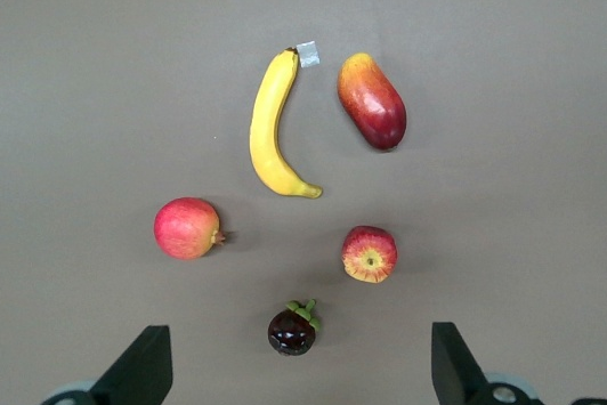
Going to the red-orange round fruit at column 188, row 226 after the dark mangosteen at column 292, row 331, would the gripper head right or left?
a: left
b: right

a: left

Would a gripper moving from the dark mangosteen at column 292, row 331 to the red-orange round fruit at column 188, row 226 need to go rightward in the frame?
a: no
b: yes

a: no

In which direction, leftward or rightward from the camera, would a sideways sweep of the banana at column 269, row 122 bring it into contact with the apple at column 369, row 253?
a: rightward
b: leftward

a: rightward

